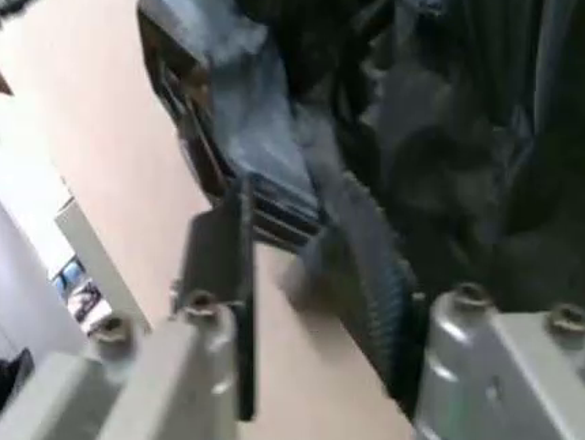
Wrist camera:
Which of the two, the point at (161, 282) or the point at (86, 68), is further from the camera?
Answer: The point at (161, 282).
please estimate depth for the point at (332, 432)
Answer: Roughly 682 mm.
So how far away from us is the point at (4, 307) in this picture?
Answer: Roughly 1164 mm.
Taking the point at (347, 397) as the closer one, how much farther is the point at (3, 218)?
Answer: Roughly 562 mm.
